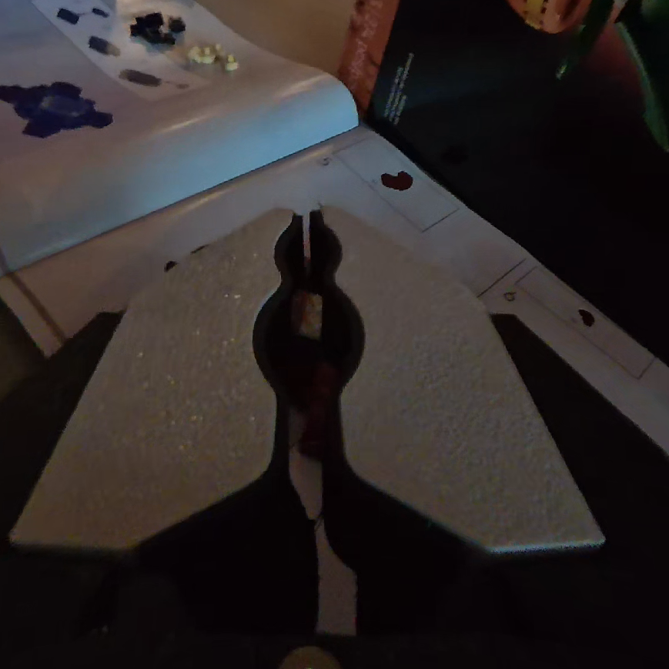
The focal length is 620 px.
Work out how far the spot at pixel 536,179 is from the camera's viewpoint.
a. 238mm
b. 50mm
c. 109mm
a.
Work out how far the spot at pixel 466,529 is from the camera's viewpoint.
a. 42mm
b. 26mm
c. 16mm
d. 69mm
d.
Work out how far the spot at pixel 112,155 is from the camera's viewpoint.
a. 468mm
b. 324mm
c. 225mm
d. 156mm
c.
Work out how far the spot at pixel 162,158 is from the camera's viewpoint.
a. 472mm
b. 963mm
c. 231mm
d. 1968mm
c.
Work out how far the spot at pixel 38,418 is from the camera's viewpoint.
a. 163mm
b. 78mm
b.
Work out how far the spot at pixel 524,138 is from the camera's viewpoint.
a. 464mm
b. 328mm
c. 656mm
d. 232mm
d.
